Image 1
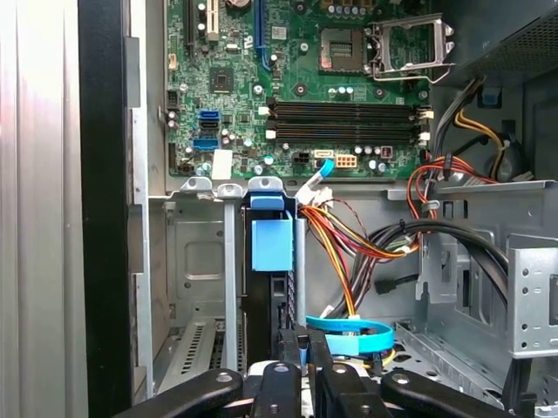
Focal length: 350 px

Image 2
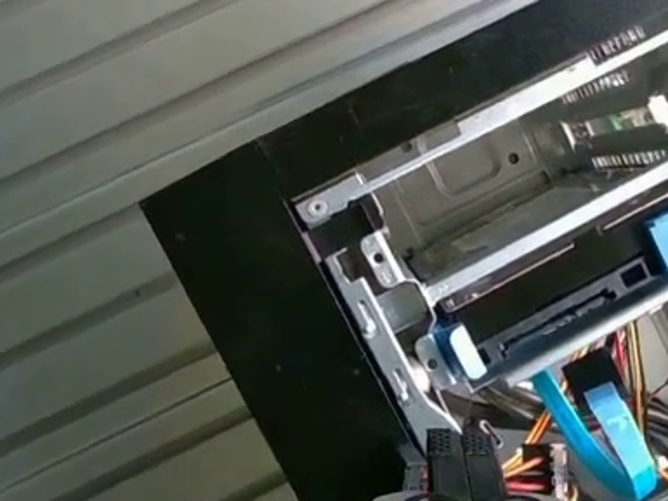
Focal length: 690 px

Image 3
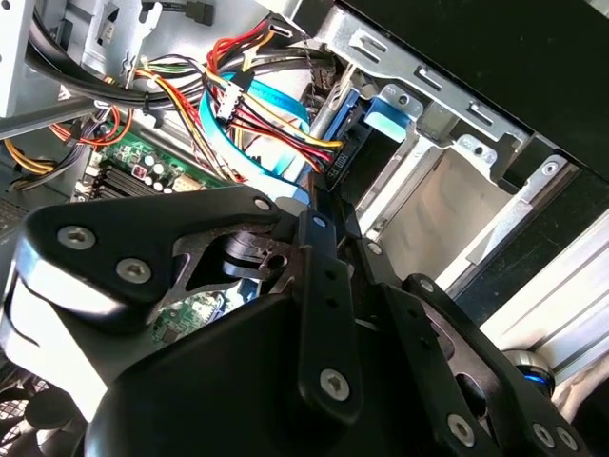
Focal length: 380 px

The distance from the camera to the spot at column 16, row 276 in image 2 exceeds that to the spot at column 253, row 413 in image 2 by 181 millimeters.
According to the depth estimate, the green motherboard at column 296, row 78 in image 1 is 320 millimeters from the camera.
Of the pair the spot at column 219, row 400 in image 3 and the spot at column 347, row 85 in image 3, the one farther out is the spot at column 347, row 85 in image 3.
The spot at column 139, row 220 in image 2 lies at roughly 374 millimeters from the camera.
